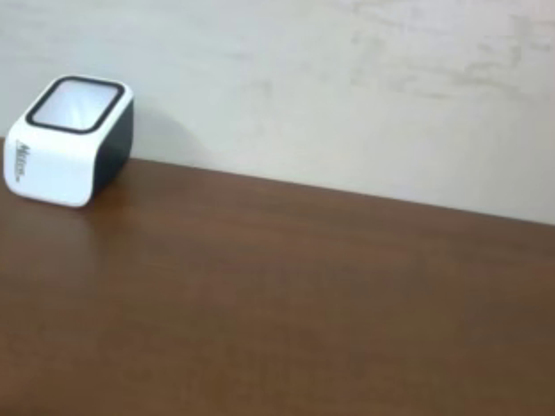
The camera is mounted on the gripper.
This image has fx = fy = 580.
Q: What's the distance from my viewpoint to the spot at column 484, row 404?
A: 36.1 centimeters
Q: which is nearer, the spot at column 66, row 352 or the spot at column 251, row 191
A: the spot at column 66, row 352
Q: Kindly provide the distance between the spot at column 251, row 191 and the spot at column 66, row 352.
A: 29.6 centimeters
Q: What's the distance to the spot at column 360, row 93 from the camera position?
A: 58.7 centimeters
